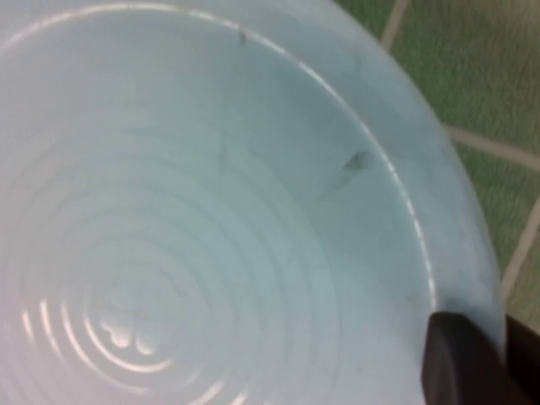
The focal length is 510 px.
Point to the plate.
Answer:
(211, 211)

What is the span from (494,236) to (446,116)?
36 millimetres

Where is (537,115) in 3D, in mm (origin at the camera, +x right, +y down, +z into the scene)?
(71, -24, 134)

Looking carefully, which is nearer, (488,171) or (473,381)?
(473,381)

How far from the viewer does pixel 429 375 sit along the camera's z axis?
111 mm

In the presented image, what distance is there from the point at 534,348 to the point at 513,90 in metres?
0.071

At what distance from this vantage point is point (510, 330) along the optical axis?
102mm

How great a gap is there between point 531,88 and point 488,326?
0.219 feet

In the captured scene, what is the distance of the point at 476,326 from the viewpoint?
0.341 feet

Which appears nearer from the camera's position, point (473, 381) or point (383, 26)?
point (473, 381)

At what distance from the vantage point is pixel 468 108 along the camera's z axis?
13.7 centimetres

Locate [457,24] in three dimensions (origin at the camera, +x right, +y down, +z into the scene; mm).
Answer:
(50, -48, 134)

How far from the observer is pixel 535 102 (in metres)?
0.133

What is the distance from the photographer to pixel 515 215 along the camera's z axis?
0.458ft

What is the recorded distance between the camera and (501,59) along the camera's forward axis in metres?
0.133

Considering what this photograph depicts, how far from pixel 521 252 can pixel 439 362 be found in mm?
57

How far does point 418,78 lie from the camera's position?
0.138 m
